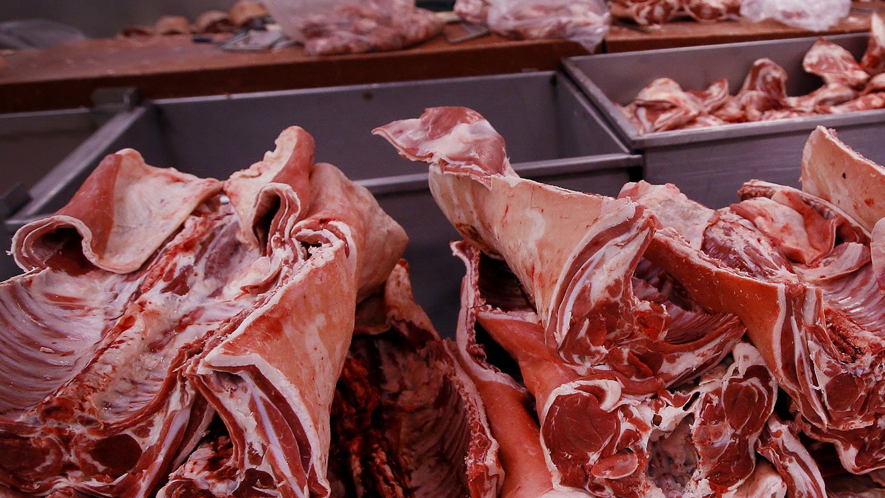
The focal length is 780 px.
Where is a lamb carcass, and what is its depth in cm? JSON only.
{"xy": [845, 326], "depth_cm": 83.5}
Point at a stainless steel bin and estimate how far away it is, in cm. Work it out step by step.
Pixel: (369, 161)
Edges: (119, 137), (635, 161)
Span in the image = sqrt((635 - 119)^2 + (161 - 137)^2) = 517 px
Real span ≈ 119.2 cm
Depth = focal length * real span / span in the image = 780 * 119.2 / 517 = 179.8 cm
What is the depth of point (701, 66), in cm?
204.6
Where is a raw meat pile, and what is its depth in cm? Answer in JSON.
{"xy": [774, 96], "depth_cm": 196.5}
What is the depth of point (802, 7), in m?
2.288
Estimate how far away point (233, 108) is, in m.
1.781
